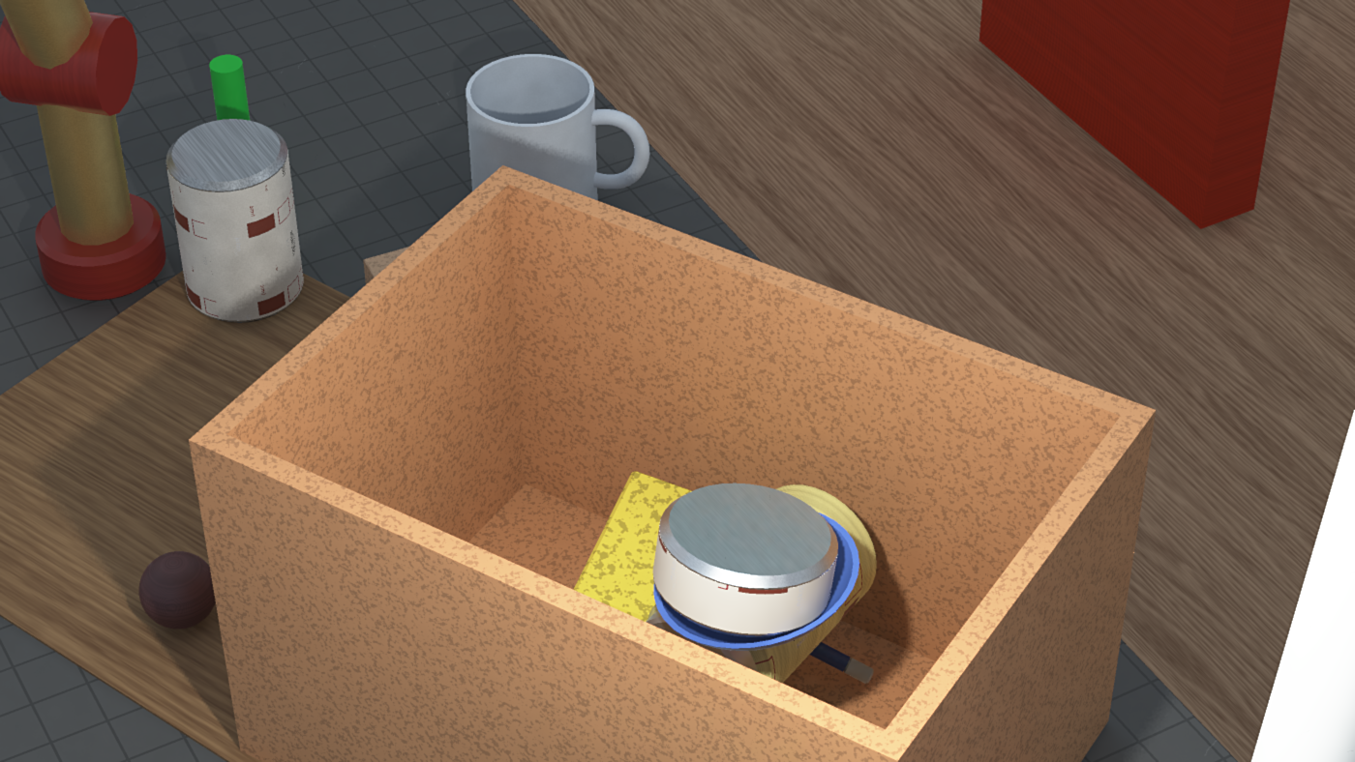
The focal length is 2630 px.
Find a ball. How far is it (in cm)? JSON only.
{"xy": [177, 590], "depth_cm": 142.8}
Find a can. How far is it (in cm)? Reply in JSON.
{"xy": [235, 219], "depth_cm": 160.2}
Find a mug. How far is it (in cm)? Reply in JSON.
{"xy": [547, 143], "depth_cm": 168.2}
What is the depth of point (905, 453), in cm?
135.1
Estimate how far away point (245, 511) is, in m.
1.254
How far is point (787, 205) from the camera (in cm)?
289.3
